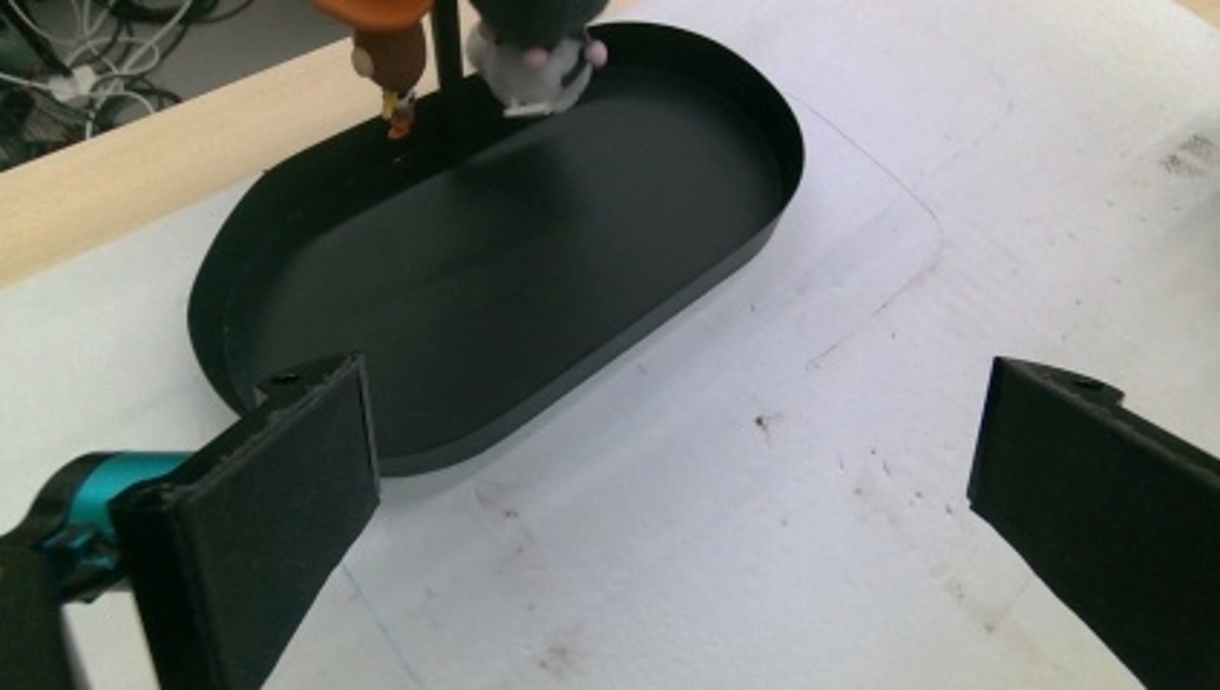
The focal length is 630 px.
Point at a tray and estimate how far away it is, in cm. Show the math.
Position in the image: (476, 288)
Edges: (232, 406), (747, 64)
Size in pixels = √((747 − 232)² + (406 − 64)²) = 618 px
Physical size ≈ 29.9 cm
Distance = focal length × physical size ÷ size in pixels = 630 × 29.9 ÷ 618 = 30.5 cm
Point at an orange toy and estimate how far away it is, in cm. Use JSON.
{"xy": [387, 44], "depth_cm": 20.5}
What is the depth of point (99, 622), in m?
0.215
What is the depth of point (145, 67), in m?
1.129
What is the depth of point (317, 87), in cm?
35.7
